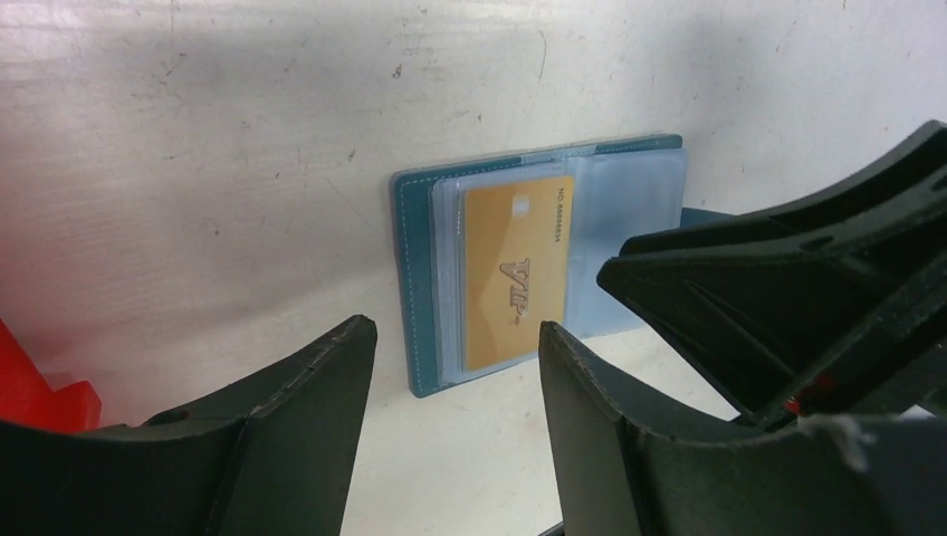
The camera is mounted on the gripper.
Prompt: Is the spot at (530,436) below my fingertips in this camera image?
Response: Yes.

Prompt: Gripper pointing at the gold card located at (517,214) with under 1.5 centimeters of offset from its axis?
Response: no

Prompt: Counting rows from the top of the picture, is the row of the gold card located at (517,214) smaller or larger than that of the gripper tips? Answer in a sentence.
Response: The row number is smaller for the gold card located at (517,214).

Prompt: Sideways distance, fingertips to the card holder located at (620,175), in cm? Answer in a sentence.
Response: Laterally, the card holder lies away from the gripper tips by 7.8 centimeters to the right.

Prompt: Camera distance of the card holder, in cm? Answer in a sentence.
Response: The depth of the card holder is 24.0 centimeters.

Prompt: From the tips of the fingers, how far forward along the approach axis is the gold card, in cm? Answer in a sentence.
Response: The approach depth from the fingertips to the gold card is about 7.5 centimeters.

